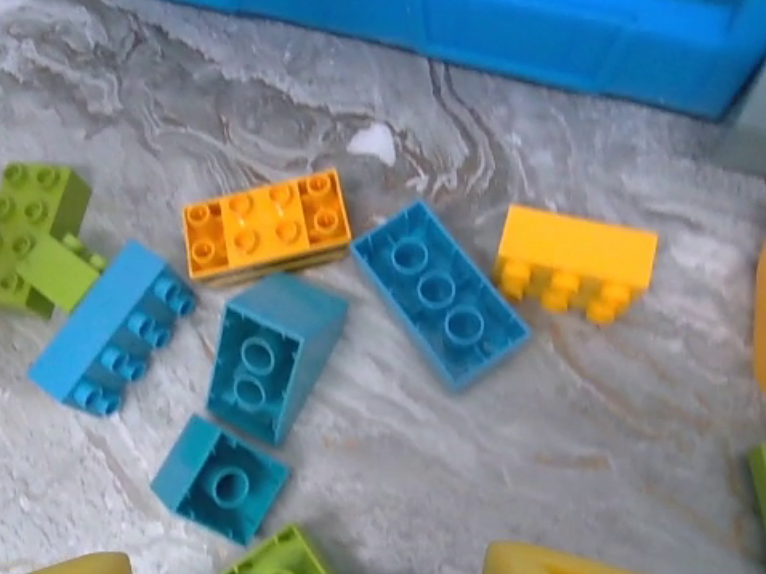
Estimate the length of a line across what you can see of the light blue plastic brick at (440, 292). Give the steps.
Physical size ~ 6.4 cm
Edges: (389, 221), (493, 366)
Size in the image = sqrt((493 - 389)**2 + (366 - 221)**2) = 178 px
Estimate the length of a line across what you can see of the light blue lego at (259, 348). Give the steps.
Physical size ~ 4.0 cm
Edges: (221, 329), (317, 377)
Size in the image = sqrt((317 - 221)**2 + (377 - 329)**2) = 107 px
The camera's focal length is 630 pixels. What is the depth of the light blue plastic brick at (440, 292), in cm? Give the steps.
Depth = focal length * physical size / size in the image = 630 * 6.4 / 178 = 22.7 cm
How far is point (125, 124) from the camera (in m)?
0.291
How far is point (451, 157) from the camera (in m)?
0.257
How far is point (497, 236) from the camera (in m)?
0.243
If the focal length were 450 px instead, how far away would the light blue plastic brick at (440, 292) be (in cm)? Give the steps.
Depth = focal length * physical size / size in the image = 450 * 6.4 / 178 = 16.2 cm
